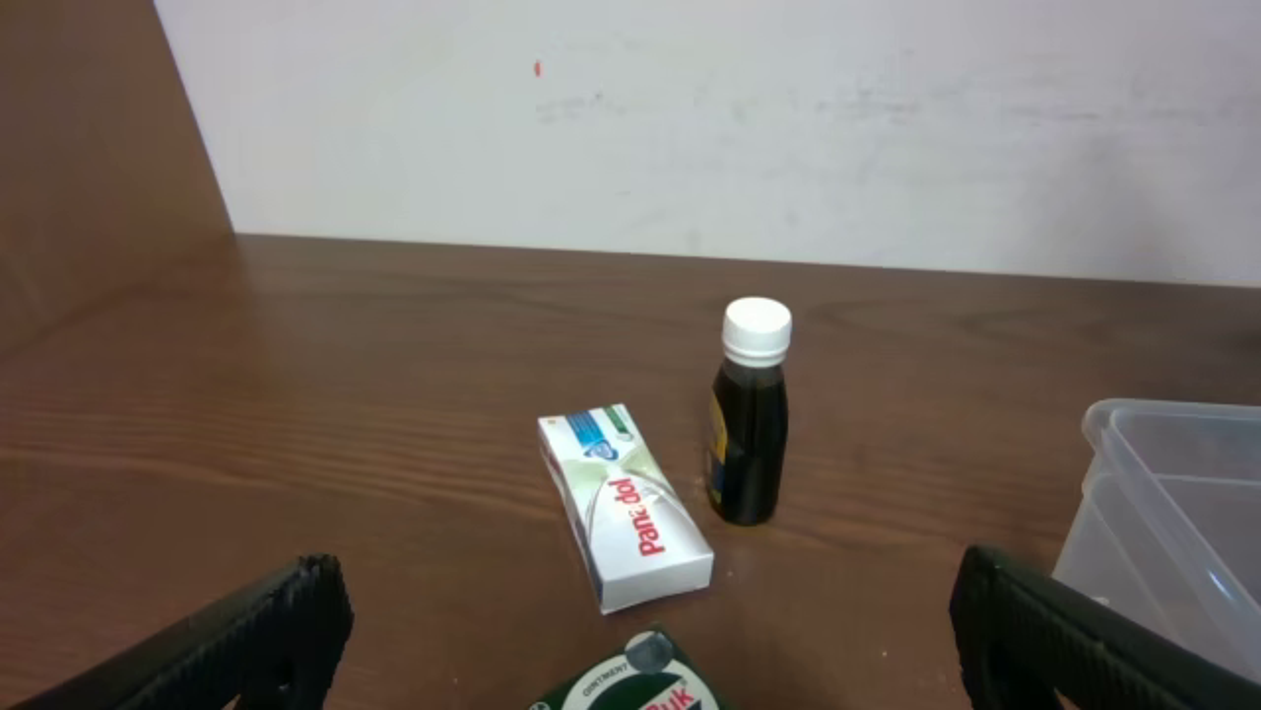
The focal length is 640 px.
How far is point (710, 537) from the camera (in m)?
0.318
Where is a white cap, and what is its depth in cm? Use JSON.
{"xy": [759, 318], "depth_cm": 27.6}
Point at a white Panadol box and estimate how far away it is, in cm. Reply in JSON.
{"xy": [645, 551], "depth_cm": 27.3}
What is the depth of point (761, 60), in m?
0.495
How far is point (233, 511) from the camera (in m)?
0.331
